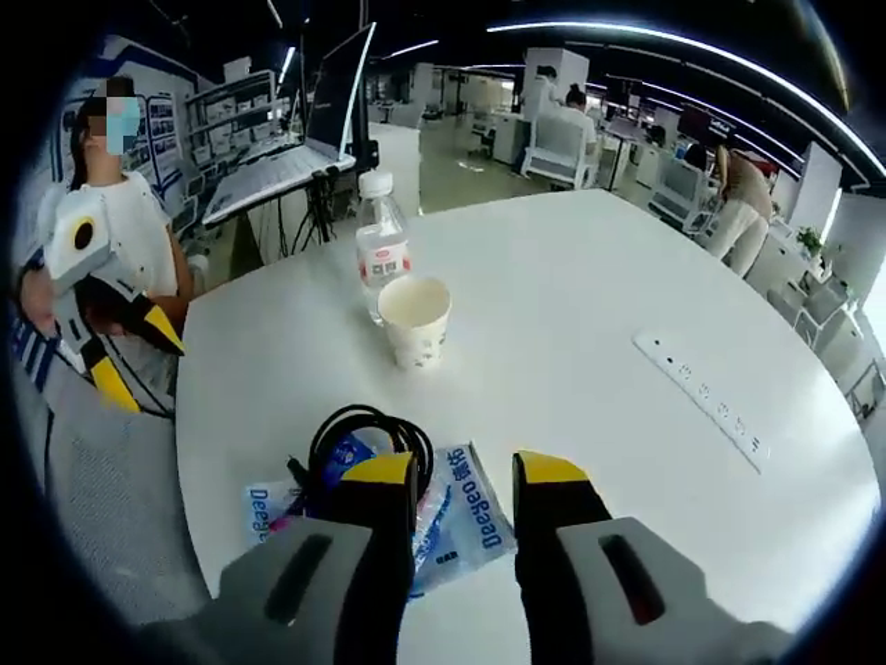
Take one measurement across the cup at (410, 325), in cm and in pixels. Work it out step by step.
Actual size ≈ 9.3 cm
Edge pixels: (403, 369), (418, 277)
Apparent size = √((418 - 403)² + (369 - 277)²) = 93 px
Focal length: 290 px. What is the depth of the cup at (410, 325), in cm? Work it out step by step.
Distance from the camera = focal length × actual size / apparent size = 290 × 9.3 / 93 = 29.0 cm
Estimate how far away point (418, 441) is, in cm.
20.1
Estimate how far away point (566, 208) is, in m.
0.665
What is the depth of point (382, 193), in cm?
24.0
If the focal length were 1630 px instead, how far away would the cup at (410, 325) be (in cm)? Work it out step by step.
Distance from the camera = focal length × actual size / apparent size = 1630 × 9.3 / 93 = 163.0 cm
